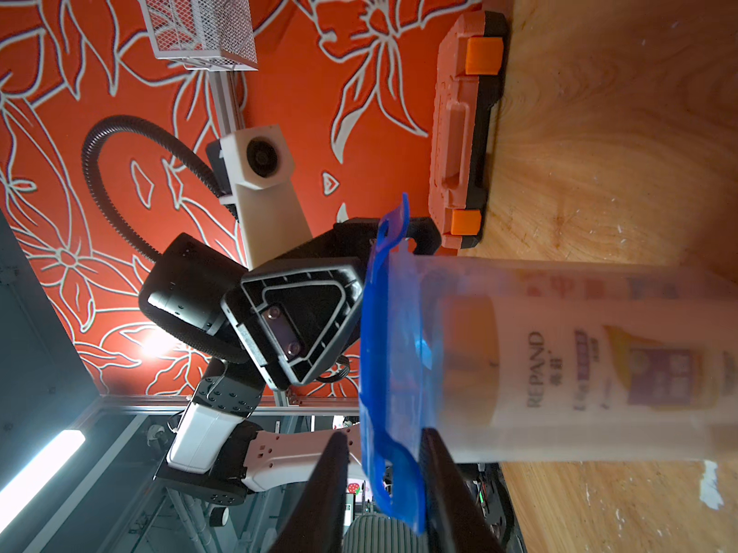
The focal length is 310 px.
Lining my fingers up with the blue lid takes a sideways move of 4 millimeters right.
